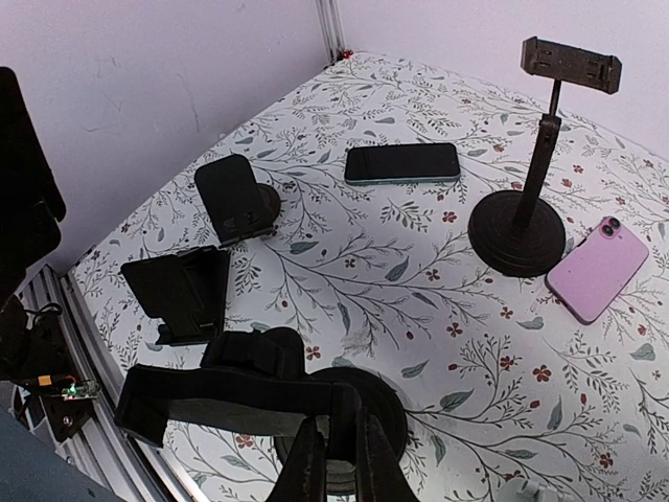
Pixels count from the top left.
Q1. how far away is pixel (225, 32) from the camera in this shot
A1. I'd estimate 53.4 cm.

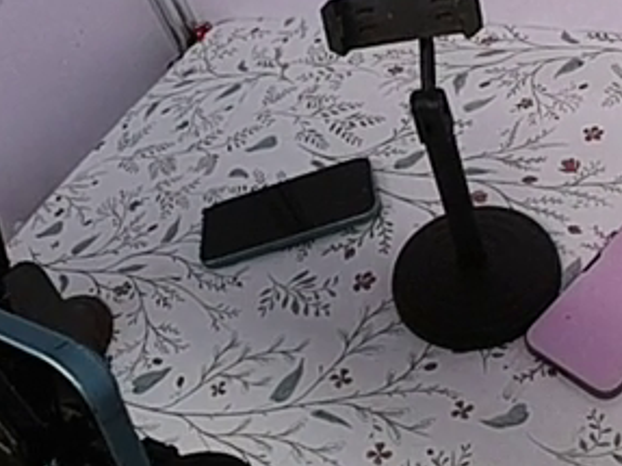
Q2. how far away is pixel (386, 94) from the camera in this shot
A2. I'd estimate 66.2 cm.

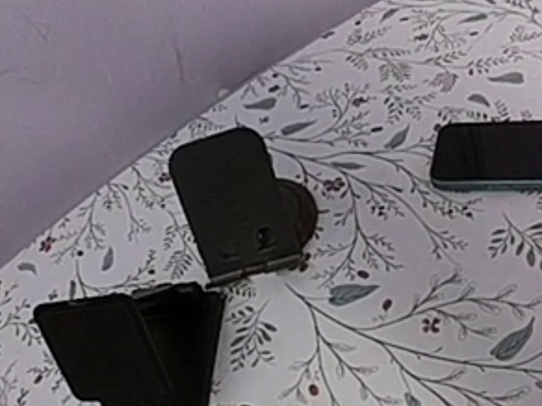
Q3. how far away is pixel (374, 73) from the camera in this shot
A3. I'd estimate 57.6 cm.

